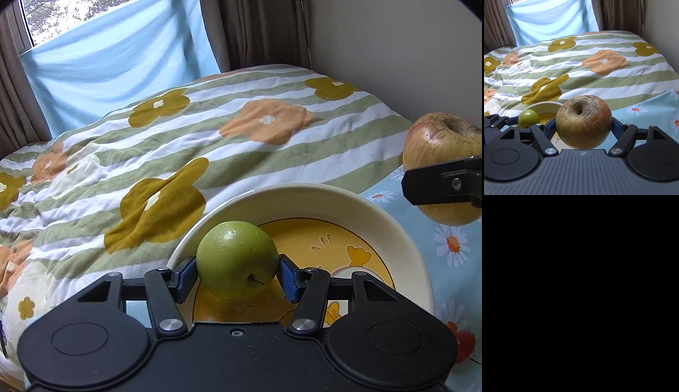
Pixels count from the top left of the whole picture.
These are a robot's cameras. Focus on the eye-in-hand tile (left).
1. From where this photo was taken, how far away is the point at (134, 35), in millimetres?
Looks like 882 mm.
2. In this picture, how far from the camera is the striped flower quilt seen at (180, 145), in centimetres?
I'd say 63.8 cm.
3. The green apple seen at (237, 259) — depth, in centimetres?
The camera is 12.3 cm from the green apple seen at (237, 259).
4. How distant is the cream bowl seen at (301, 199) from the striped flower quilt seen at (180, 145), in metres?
Roughly 0.532 m in a straight line.
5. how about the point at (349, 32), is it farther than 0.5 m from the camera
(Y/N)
Y
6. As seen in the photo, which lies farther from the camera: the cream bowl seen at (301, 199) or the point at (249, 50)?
The point at (249, 50) is deeper.
